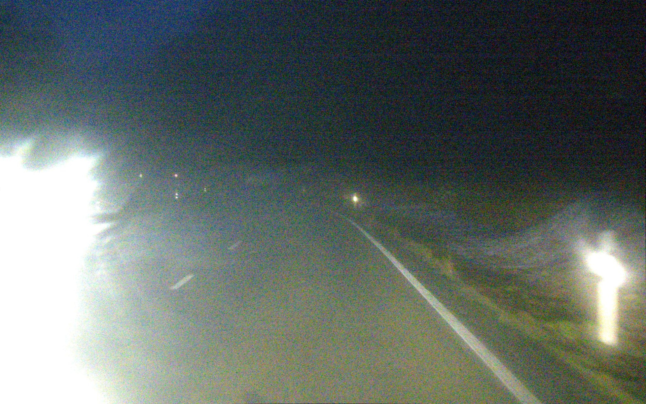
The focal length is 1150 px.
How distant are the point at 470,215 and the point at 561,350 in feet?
129

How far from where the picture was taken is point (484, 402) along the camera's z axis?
8.23 m

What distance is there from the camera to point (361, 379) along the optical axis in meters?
9.31

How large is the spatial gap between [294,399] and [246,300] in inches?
281

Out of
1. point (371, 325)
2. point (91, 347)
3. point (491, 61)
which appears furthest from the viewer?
point (491, 61)

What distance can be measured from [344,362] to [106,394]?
2347 millimetres

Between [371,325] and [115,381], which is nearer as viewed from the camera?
[115,381]

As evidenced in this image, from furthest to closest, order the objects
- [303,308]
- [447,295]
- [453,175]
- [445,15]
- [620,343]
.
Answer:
[453,175], [445,15], [447,295], [303,308], [620,343]

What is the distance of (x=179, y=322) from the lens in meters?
12.9

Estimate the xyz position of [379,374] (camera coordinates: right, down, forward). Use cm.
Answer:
(48, 144, 943)

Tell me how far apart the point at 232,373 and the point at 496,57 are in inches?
1315

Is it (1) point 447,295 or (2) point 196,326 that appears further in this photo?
(1) point 447,295

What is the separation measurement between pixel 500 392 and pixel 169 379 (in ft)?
8.61

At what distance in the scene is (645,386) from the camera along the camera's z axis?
27.6ft

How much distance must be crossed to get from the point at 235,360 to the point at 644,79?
15.6 meters

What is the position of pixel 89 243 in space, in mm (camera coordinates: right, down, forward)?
(-2530, 491, 12593)

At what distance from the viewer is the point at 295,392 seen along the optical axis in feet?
28.0

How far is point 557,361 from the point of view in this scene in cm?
972

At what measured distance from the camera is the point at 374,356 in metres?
10.4

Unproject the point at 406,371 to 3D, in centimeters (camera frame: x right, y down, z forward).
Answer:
(72, 145, 969)

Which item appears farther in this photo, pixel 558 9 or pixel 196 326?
pixel 558 9

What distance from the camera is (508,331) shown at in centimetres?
1168

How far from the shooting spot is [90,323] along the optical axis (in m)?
12.7
